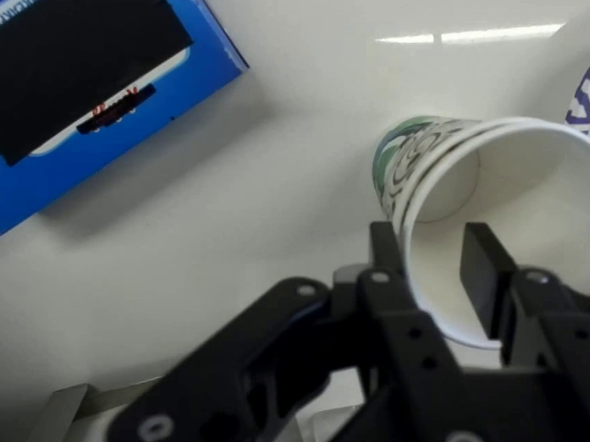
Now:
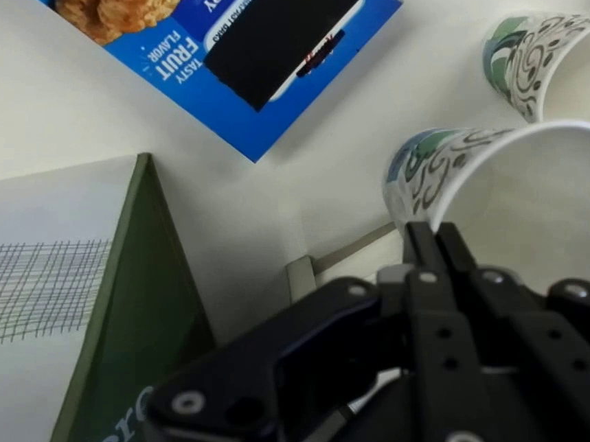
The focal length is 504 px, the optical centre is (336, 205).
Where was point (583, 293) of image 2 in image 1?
on the gripper
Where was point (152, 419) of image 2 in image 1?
on the gripper
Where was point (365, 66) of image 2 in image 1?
[206, 149]
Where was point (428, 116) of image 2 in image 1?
[285, 232]
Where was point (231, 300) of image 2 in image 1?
out of view
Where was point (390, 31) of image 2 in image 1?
[246, 113]
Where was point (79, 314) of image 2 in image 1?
out of view
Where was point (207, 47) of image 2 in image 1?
out of view
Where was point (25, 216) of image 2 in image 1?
out of view
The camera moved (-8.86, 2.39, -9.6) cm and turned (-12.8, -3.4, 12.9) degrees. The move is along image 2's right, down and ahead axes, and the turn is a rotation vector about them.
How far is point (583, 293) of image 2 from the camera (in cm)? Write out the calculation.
In image 1: it moves with the camera, so can't triangulate
Depth: about 11.8 cm
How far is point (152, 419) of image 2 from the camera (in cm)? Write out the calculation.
In image 1: it moves with the camera, so can't triangulate
Depth: about 7.9 cm
